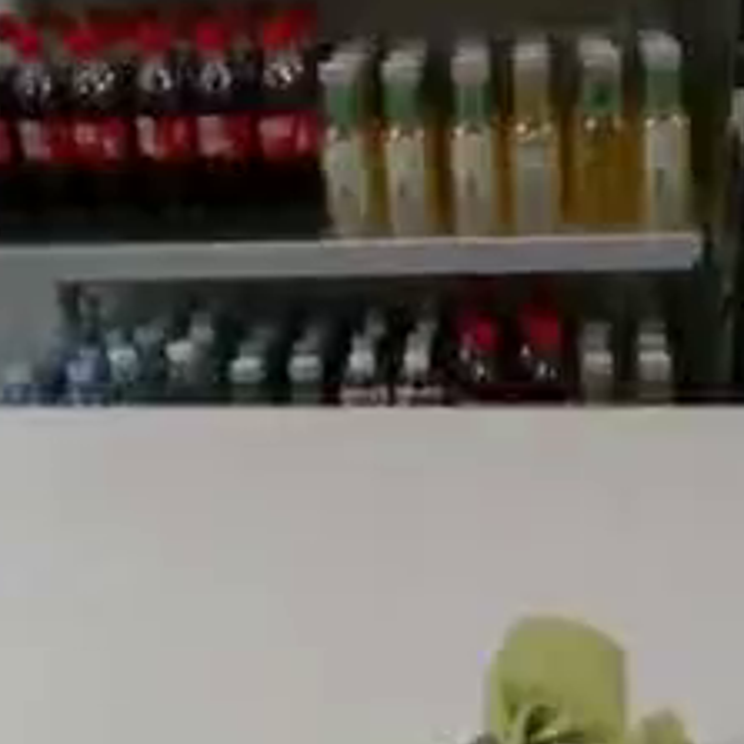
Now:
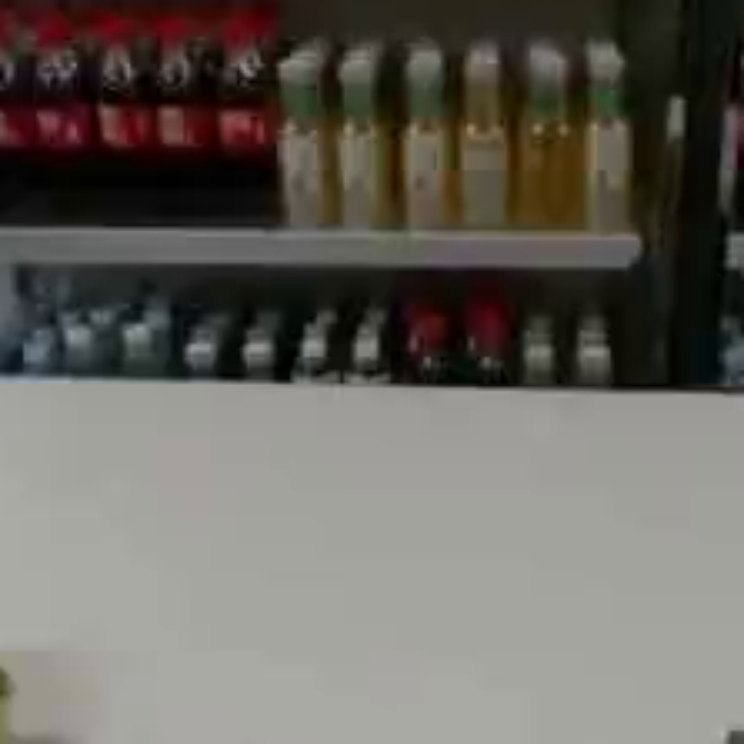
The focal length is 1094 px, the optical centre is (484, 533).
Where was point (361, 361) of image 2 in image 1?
[411, 373]
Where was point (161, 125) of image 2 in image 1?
[201, 135]
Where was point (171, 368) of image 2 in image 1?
[215, 388]
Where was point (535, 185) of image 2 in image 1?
[589, 184]
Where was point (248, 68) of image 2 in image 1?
[288, 73]
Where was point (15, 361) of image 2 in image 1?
[59, 382]
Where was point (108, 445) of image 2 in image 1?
[134, 482]
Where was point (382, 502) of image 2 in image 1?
[434, 542]
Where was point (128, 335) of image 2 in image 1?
[172, 353]
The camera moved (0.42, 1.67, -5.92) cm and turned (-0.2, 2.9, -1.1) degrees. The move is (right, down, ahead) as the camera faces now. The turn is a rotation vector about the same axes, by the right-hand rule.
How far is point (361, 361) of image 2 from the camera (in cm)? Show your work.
Same point in image 1: (411, 373)
Lens distortion: small
Corrected for the turn = (411, 373) rotated by (0.2, -2.9, 1.1) degrees = (358, 366)
Parallax in y = 366 − 361 = 5 px, too small to triangulate
Estimated depth ≈ 136.7 cm
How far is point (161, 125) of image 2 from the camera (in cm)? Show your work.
Same point in image 1: (201, 135)
Lens distortion: small
Corrected for the turn = (201, 135) rotated by (0.2, -2.9, 1.1) degrees = (149, 119)
Parallax in x = 149 − 161 = -12 px
Pixels from centre = 149 − 484 = -335 px
Depth = (focal length × move right − pixels from centre × move ahead) ÷ parallax = (1094 × 0.42 − (-335) × (-5.92)) ÷ (-12) = (459.48 − 1983.2) ÷ (-12) = -1523.72 ÷ (-12) = 127.0 cm
